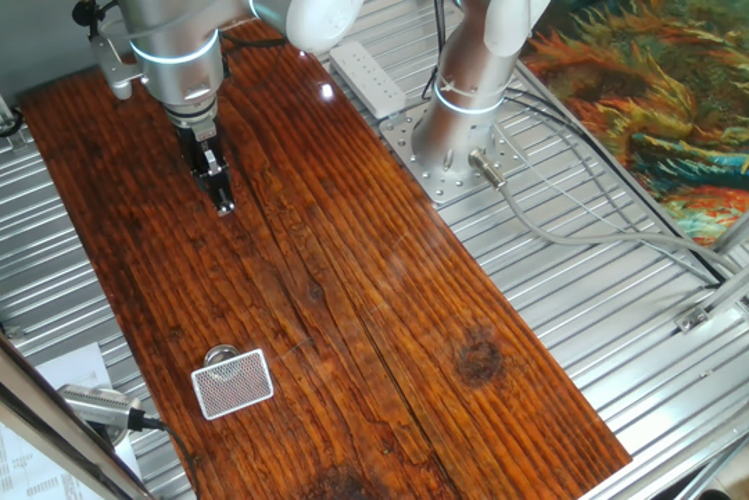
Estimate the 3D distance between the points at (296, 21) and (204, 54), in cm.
13.3
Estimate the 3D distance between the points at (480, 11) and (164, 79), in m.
0.483
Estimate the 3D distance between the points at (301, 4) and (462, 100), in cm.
52.6
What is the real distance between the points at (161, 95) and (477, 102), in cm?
56.6
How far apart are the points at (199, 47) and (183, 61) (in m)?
0.024
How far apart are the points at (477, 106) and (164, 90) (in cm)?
57.4
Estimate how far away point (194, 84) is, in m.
0.748
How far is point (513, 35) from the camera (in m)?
0.967
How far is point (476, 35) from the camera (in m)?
0.978
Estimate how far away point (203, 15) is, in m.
0.685
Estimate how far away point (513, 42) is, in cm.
98.5
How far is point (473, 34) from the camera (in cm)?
98.1
